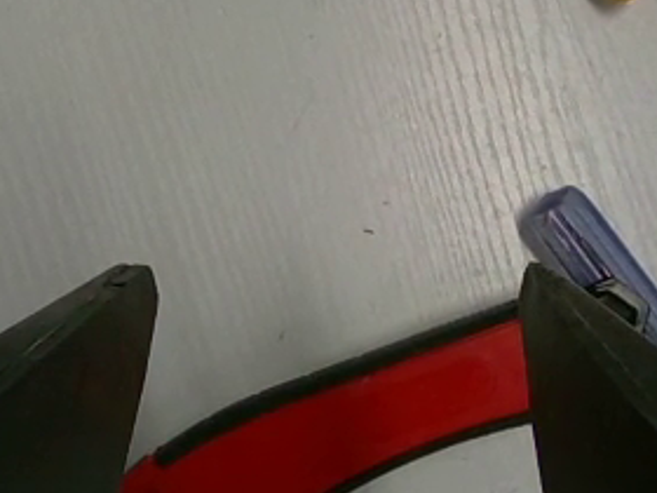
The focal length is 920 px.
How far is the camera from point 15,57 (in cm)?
27.8

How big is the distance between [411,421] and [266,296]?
5.8 cm

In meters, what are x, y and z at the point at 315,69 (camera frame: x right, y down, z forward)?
(-0.004, -0.054, 0.279)

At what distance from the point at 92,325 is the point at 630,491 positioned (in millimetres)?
69

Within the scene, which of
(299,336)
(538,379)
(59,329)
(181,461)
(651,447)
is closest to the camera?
(651,447)

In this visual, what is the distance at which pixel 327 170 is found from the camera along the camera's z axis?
0.912 ft

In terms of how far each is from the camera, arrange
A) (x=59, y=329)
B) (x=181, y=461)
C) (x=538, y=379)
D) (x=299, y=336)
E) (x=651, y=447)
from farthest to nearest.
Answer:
(x=299, y=336), (x=181, y=461), (x=538, y=379), (x=59, y=329), (x=651, y=447)

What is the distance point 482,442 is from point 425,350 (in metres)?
0.042

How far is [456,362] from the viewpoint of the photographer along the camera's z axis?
9.96 inches

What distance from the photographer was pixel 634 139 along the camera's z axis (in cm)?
27.9

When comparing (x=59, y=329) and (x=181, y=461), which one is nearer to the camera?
(x=59, y=329)

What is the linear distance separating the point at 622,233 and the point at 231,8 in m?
0.139

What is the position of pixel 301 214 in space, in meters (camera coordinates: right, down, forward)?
(-0.008, -0.010, 0.278)

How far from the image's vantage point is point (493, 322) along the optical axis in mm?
255

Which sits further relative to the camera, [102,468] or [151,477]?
[151,477]

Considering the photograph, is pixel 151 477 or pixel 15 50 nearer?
pixel 151 477

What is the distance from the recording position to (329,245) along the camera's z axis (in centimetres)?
27.7

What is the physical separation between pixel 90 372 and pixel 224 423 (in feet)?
0.462

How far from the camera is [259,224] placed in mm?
277

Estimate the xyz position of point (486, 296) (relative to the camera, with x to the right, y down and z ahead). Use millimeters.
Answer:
(48, 15, 278)

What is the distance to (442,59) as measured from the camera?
279 millimetres

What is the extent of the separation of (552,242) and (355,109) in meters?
0.071

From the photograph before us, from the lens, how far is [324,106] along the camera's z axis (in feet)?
0.914
